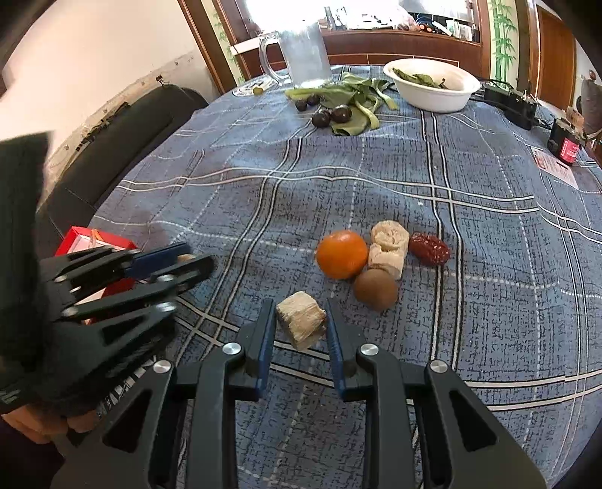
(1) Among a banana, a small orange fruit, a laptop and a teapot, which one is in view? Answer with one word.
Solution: Orange
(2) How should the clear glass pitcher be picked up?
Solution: By its handle, keeping it upright.
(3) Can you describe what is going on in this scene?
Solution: A black two-jawed gripper is reaching over a table covered with a blue patterned cloth, with a pale, rough-textured chunk between its jaws. A few small food items sit in a group just beyond it. Towards the far side are some leaves, a bowl and a glass pitcher.
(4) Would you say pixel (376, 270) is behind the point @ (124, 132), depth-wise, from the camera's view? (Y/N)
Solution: N
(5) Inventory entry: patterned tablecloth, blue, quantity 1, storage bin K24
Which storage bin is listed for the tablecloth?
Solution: The tablecloth is listed under storage bin K24.
